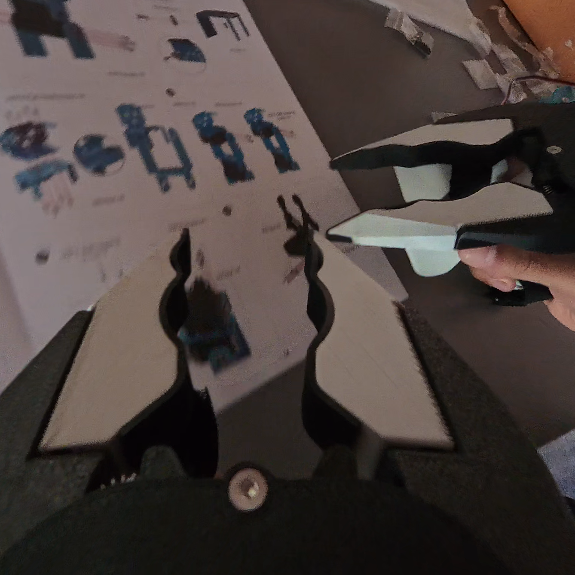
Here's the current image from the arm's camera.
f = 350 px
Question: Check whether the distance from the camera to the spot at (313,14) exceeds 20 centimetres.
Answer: Yep.

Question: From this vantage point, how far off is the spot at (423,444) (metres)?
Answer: 0.067

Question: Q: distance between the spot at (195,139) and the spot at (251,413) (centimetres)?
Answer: 15.9

